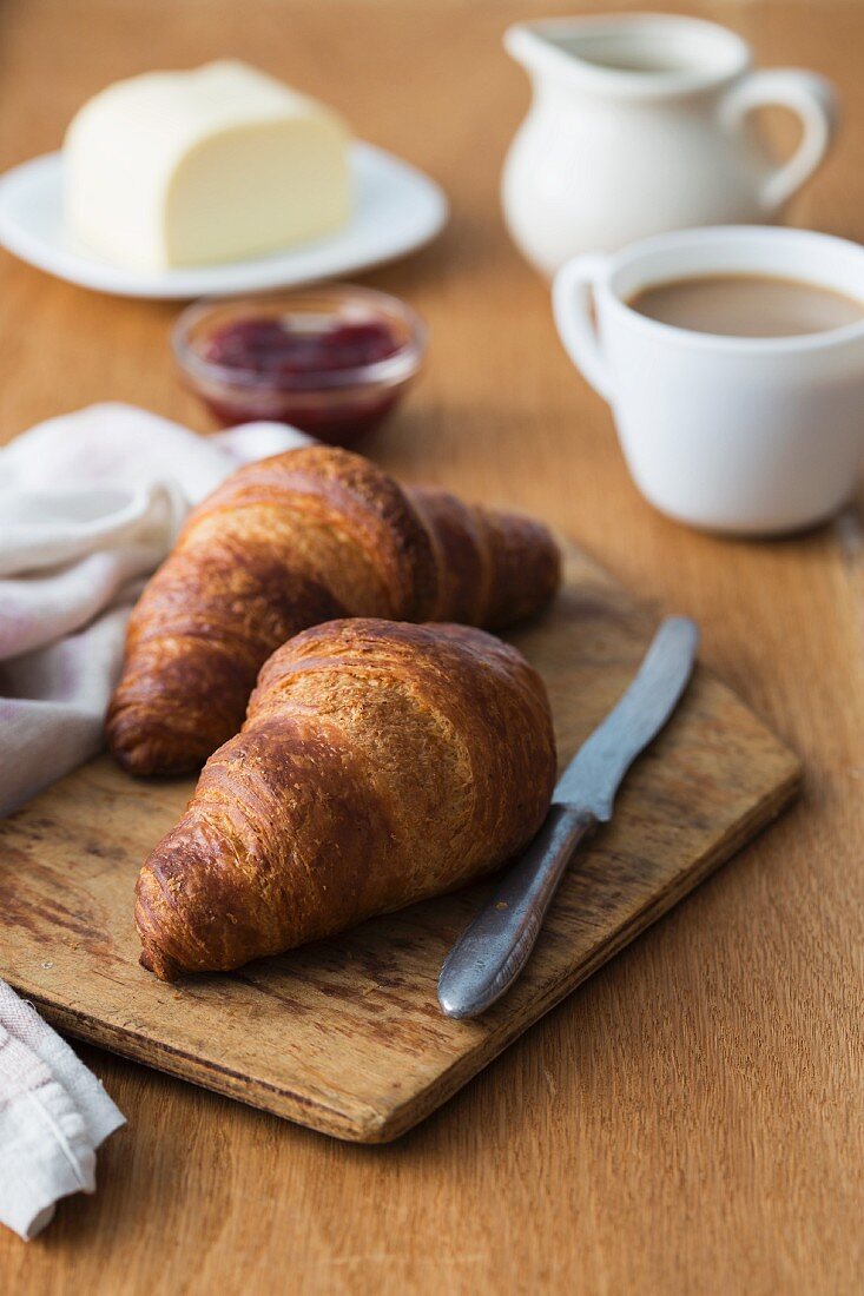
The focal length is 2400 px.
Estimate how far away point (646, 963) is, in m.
0.616
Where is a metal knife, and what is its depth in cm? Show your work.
Location: (567, 827)
Endpoints: (450, 1013), (692, 621)
Apparent size = √((692 - 450)² + (1013 - 621)²) = 461 px
Real size ≈ 12.1 cm
Depth = focal length · real size / apparent size = 2400 · 12.1 / 461 = 63.0 cm
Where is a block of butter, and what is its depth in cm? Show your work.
Location: (204, 169)
Endpoints: (64, 177), (347, 158)
Apparent size = √((347 - 64)² + (177 - 158)²) = 284 px
Real size ≈ 10.8 cm
Depth = focal length · real size / apparent size = 2400 · 10.8 / 284 = 91.3 cm
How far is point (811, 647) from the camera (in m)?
0.737
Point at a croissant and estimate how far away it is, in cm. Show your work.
Location: (301, 582)
Endpoints: (123, 672), (539, 523)
Apparent size = √((539 - 123)² + (672 - 523)²) = 442 px
Real size ≈ 12.5 cm
Depth = focal length · real size / apparent size = 2400 · 12.5 / 442 = 67.9 cm
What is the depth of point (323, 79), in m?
1.164
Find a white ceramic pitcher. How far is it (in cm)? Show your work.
Location: (647, 133)
Endpoints: (507, 157), (835, 105)
Apparent size = √((835 - 507)² + (157 - 105)²) = 332 px
Real size ≈ 12.3 cm
Depth = focal length · real size / apparent size = 2400 · 12.3 / 332 = 88.9 cm
